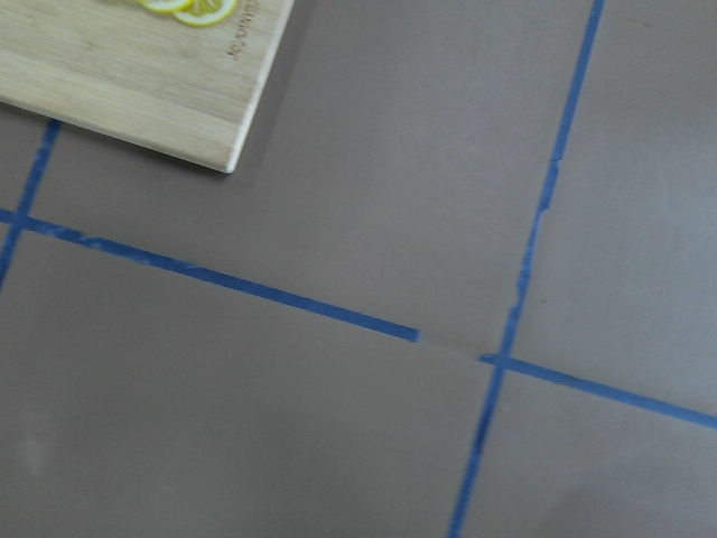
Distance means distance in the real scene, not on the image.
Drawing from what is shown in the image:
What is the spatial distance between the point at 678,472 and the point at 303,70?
0.46 meters

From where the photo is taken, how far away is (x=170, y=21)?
40.2 cm

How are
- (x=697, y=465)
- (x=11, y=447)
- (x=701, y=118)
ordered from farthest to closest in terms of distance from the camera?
(x=701, y=118) → (x=697, y=465) → (x=11, y=447)

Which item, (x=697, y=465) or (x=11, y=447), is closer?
(x=11, y=447)

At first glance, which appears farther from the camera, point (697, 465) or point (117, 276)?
point (697, 465)

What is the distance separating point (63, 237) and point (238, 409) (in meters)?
0.19

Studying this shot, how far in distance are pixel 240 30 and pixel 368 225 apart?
0.600 ft

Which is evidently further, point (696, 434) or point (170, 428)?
point (696, 434)

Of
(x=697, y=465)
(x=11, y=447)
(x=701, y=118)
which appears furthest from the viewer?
(x=701, y=118)

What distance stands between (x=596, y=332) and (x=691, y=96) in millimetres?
232

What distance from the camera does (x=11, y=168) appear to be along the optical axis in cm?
39.8

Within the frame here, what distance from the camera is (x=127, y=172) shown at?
0.41 metres

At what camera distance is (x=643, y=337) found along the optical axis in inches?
17.19

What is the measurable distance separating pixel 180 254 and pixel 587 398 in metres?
0.35

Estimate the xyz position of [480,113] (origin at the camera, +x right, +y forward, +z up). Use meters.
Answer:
(0.102, 0.440, 0.130)

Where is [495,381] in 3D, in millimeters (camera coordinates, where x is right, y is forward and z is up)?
(110, 421, -93)

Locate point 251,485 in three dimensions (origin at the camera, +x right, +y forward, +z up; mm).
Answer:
(-82, 394, -166)

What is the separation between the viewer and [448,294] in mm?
423

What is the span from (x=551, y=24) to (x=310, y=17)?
21.1cm

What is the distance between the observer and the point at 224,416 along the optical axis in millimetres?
397

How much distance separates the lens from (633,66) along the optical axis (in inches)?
18.10

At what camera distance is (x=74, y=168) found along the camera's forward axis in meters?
0.40

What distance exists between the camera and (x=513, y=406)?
0.42m
